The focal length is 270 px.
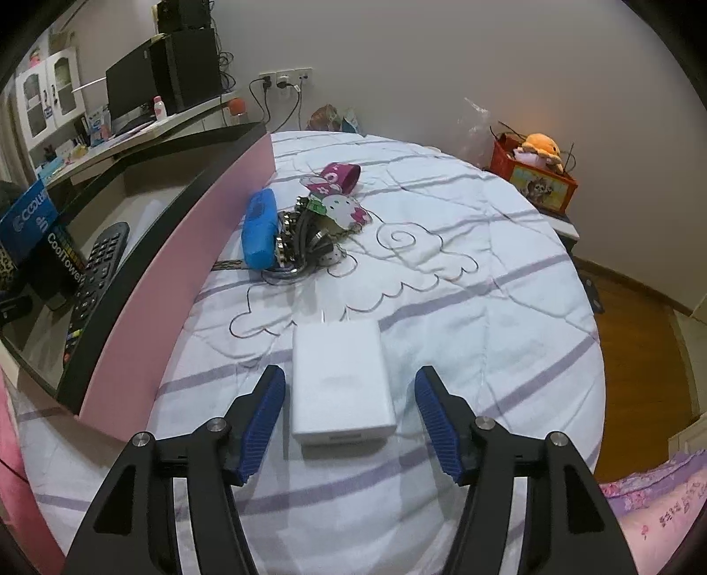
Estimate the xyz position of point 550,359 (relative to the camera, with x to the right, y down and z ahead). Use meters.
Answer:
(0.113, 0.031, 0.120)

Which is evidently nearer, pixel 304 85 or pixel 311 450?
pixel 311 450

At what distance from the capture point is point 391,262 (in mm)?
168

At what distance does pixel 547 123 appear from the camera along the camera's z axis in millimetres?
691

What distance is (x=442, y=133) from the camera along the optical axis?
897mm

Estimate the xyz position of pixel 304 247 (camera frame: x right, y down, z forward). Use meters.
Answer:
(-0.026, -0.032, 0.155)

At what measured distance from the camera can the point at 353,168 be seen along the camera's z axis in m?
0.216

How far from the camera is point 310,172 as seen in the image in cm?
25.3

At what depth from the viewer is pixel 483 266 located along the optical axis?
0.165 metres

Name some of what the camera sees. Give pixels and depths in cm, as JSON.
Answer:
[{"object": "white charger block", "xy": [340, 381], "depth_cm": 10.1}, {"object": "blue case", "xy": [261, 230], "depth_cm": 16.8}, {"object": "white striped quilt", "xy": [464, 283], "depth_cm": 15.5}, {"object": "plush toy", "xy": [541, 145], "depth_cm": 67.6}]

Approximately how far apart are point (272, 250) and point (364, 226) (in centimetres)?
7.0

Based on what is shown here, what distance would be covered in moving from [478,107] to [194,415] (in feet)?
3.593

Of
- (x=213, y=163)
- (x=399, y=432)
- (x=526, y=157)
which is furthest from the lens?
(x=526, y=157)

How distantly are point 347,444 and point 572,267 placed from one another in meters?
0.215

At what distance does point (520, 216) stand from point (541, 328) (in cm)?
12.8

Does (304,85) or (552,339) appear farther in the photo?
(304,85)

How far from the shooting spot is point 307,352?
0.110 meters

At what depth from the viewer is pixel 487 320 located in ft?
0.453
